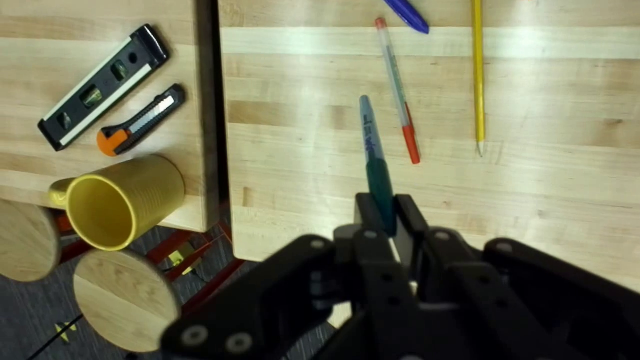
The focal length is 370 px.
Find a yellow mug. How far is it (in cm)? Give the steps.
Location: (149, 192)
Edge pixels: (114, 164), (138, 237)
Span in the image = √((138 − 114)² + (237 − 164)²) = 77 px
Real span ≈ 8.7 cm
Distance from the camera = focal length × real span ÷ span in the image = 370 × 8.7 ÷ 77 = 41.8 cm
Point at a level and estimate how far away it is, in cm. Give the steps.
Location: (102, 90)
Edge pixels: (91, 74), (115, 103)
Span in the image = √((115 − 91)² + (103 − 74)²) = 38 px
Real span ≈ 4.3 cm
Distance from the camera = focal length × real span ÷ span in the image = 370 × 4.3 ÷ 38 = 41.9 cm
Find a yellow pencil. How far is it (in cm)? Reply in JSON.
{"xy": [477, 75], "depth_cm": 34.9}
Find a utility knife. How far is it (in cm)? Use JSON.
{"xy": [142, 120], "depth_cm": 44.1}
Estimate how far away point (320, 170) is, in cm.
42.7
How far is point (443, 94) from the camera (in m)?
0.368
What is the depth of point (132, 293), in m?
0.892
